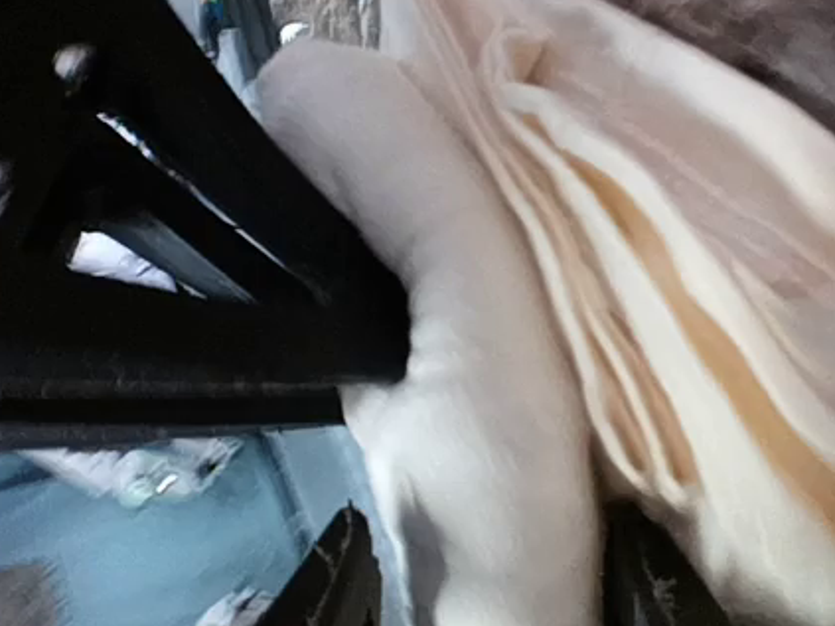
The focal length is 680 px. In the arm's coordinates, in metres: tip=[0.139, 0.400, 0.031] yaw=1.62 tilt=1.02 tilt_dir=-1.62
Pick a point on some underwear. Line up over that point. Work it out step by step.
Underwear: pixel (488, 463)
Where the gripper would land: (491, 567)
Error right in the picture ≈ 0.003 m
Error up in the picture ≈ 0.025 m
Picture right, in the arm's axes = (cos(yaw), sin(yaw)) = (cos(1.62), sin(1.62)) = (-0.049, 0.999)
Picture up, in the arm's axes = (-sin(yaw), cos(yaw)) = (-0.999, -0.049)
Move = error right × picture right + error up × picture up = 0.003 × (-0.049, 0.999) + 0.025 × (-0.999, -0.049) = (-0.025, 0.002) m
Goal = tip + move = (0.139, 0.400) + (-0.025, 0.002) = (0.114, 0.402) m
Length of the move = √((-0.025)² + 0.002²) = 0.025 m
Already lined up (within 0.02 m)? 0.025 ≥ 0.02, so no
